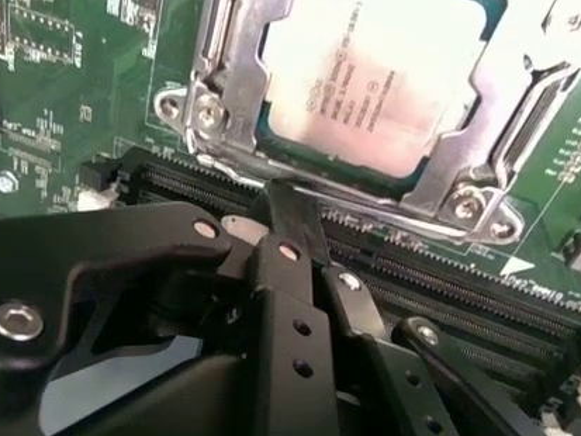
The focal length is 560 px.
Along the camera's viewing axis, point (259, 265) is 112 mm out.
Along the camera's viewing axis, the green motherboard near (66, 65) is 155 mm out.
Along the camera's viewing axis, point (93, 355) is 97 mm out.
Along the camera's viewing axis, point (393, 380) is 93 mm out.
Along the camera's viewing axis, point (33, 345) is 66 mm out.
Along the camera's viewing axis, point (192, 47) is 145 mm out.
